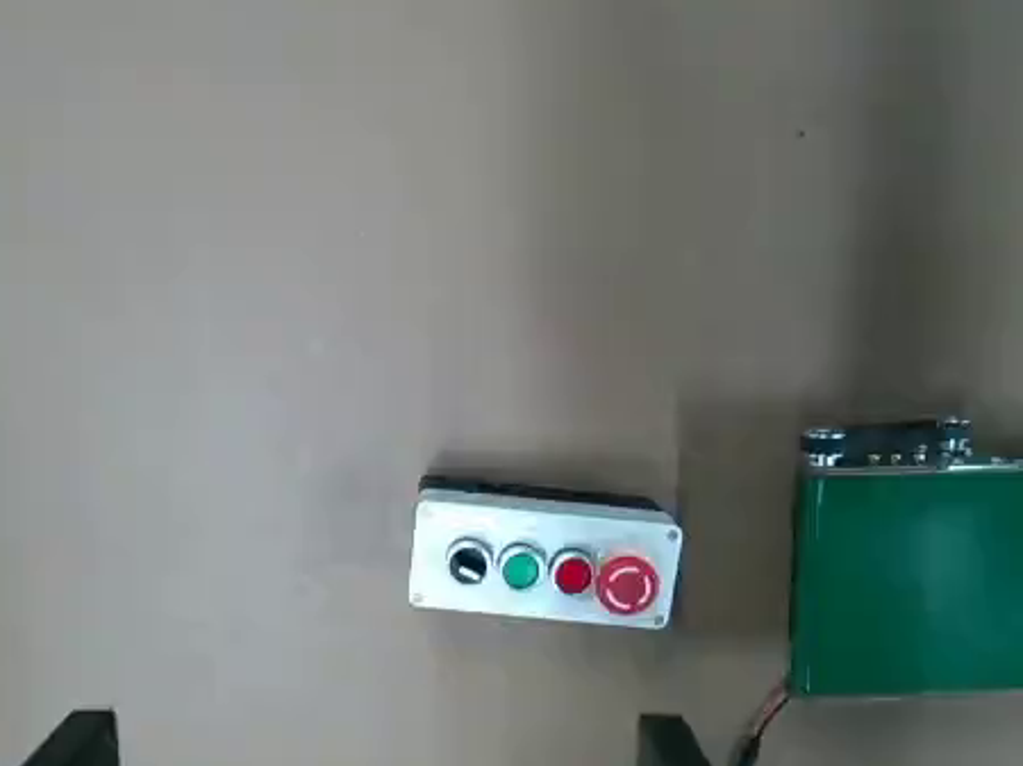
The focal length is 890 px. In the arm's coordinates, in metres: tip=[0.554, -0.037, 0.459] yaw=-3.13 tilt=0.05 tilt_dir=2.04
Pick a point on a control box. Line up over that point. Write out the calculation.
Control box: pixel (546, 558)
Going straight down, the gripper lands at: (415, 400)
Gap right in the image ~ 0.083 m
Gap up in the image ~ -0.092 m
Image right, in the arm's axes = (cos(yaw), sin(yaw)) = (cos(-3.13), sin(-3.13)) = (-1.000, -0.012)
Image up, in the arm's axes = (-sin(yaw), cos(yaw)) = (0.012, -1.000)
Move = gap right * image right + gap up * image up = 0.083 * (-1.000, -0.012) + (-0.092) * (0.012, -1.000) = (-0.084, 0.091) m
Target = tip + move = (0.554, -0.037) + (-0.084, 0.091) = (0.470, 0.054) m
Distance to move = sqrt((-0.084)**2 + 0.091**2) = 0.124 m
Lined up to begin with (within 0.02 m)? 0.124 >= 0.02, so no
